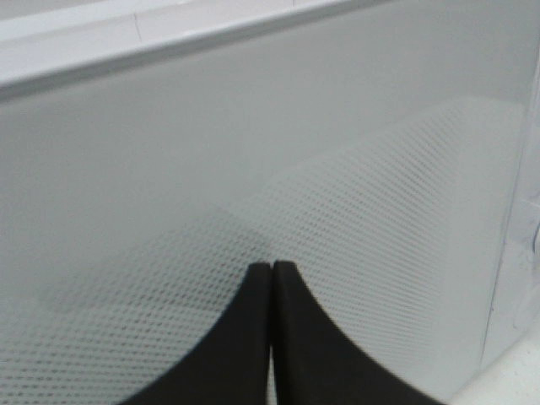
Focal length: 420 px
Depth to the spot at pixel x=283, y=307, please.
[1] 91 mm
[2] 421 mm
[3] 196 mm
-> [1]
Find the depth of the spot at pixel x=364, y=383.
[1] 64 mm
[2] 136 mm
-> [1]
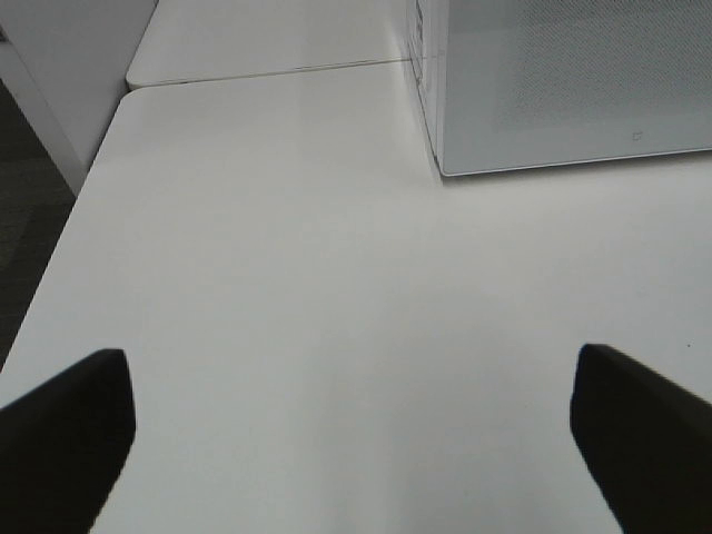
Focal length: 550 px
Depth to the dark floor at x=28, y=189, please.
[1] 3389 mm
[2] 852 mm
[3] 1699 mm
[4] 6759 mm
-> [3]
Find the depth of the microwave at x=567, y=83.
[1] 448 mm
[2] 229 mm
[3] 117 mm
-> [1]
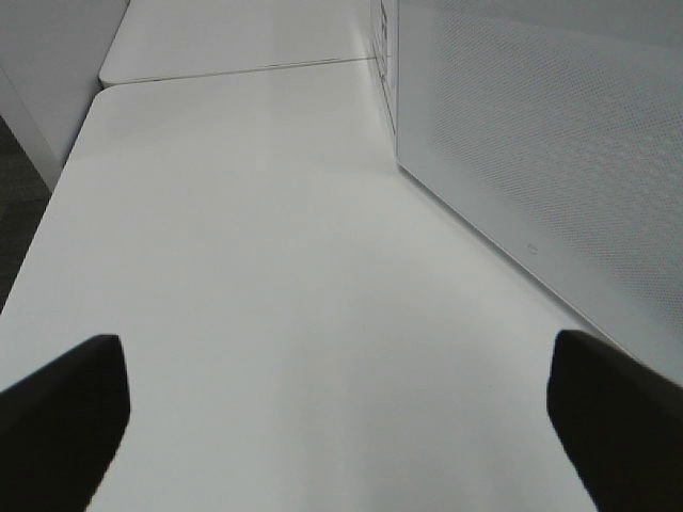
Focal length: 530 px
Depth to the microwave door at x=534, y=138, please.
[1] 525 mm
[2] 355 mm
-> [2]
Find the depth of the spot at pixel x=490, y=489.
[1] 330 mm
[2] 703 mm
[3] 1495 mm
[4] 155 mm
-> [1]
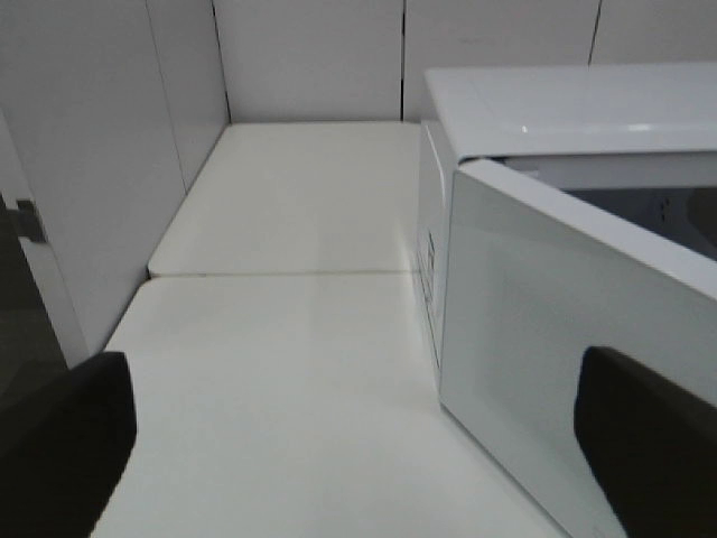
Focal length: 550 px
Depth to the spot at pixel x=232, y=386, please.
[1] 207 mm
[2] 343 mm
[3] 566 mm
[4] 935 mm
-> [3]
Find the depth of the spot at pixel x=469, y=84.
[1] 795 mm
[2] 530 mm
-> [2]
